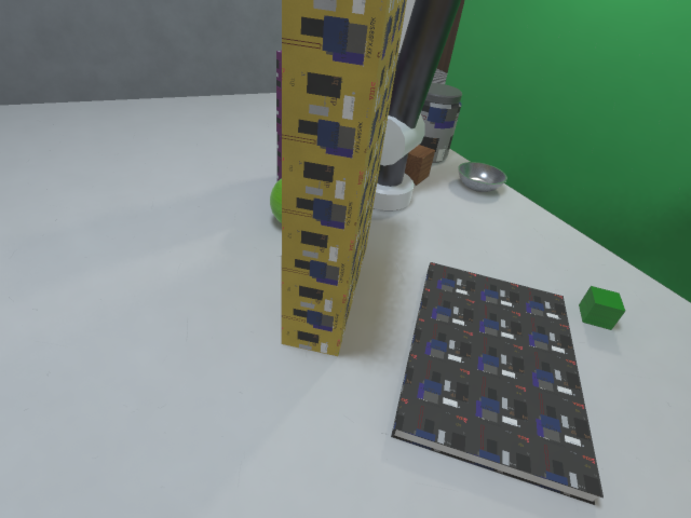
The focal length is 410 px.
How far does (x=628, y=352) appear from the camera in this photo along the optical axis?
0.437m

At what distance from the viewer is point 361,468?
0.312 m

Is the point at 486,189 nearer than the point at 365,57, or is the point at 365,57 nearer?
the point at 365,57

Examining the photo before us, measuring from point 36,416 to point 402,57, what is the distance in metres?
0.523

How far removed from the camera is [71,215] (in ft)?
1.745

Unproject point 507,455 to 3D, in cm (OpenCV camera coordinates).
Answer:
(12.7, 15.4, 31.7)

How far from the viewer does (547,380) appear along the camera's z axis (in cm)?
37.9

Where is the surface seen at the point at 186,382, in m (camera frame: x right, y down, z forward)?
(-0.140, 0.108, 0.356)

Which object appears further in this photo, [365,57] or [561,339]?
[561,339]

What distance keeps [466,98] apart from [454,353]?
1.019 metres

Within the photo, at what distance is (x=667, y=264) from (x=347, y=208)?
2.761 feet

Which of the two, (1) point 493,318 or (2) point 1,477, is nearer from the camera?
(2) point 1,477

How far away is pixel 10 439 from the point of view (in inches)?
11.95

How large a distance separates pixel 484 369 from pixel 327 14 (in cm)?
31.9

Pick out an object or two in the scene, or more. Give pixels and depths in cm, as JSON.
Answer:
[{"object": "block", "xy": [601, 308], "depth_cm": 44.8}, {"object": "bowl", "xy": [481, 175], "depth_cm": 73.2}, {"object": "book", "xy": [498, 383], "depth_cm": 37.0}]

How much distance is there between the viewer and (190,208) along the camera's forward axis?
571 millimetres

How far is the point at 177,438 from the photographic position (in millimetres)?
316

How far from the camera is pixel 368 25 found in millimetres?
221
